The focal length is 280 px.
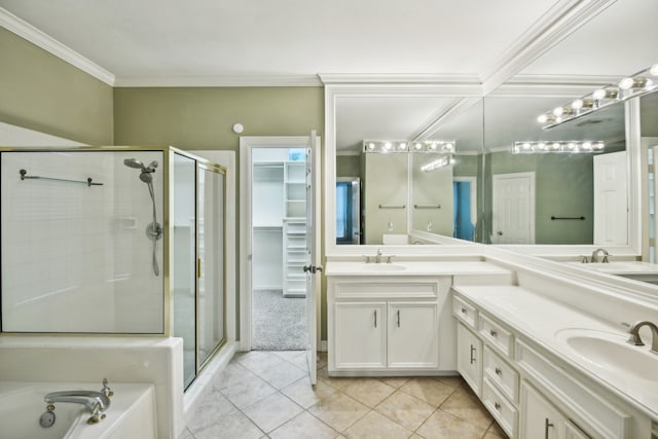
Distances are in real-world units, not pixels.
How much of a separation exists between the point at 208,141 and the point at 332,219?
1449mm

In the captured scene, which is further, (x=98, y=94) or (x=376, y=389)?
(x=98, y=94)

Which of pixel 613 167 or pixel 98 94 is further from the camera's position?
pixel 98 94

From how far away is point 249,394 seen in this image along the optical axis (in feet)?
6.98

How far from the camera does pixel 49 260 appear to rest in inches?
75.6

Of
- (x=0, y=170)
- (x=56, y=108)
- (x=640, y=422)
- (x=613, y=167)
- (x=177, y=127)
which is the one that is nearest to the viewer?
(x=640, y=422)

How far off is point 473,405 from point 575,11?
2.60 meters

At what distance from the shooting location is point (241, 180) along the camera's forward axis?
109 inches

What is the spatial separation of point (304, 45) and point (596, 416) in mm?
2681

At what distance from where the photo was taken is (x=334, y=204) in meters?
2.73

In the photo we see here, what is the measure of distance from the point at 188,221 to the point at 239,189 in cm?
76

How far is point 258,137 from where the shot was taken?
2773 millimetres

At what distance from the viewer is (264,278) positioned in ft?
15.9

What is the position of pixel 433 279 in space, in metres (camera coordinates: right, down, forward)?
(0.83, 0.48, 2.26)

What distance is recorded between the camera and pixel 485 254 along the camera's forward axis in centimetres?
272

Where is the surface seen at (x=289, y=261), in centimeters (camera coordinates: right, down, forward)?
(-62, 66, 443)

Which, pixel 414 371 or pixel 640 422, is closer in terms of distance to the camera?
pixel 640 422

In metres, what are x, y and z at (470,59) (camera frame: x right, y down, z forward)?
(1.20, -1.36, 2.42)

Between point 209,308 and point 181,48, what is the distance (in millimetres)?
2165

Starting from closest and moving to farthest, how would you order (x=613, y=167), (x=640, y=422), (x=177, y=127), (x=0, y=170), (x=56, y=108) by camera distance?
1. (x=640, y=422)
2. (x=613, y=167)
3. (x=0, y=170)
4. (x=56, y=108)
5. (x=177, y=127)

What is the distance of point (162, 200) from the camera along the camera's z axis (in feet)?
5.89

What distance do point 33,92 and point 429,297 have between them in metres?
3.35

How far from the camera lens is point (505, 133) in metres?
2.37
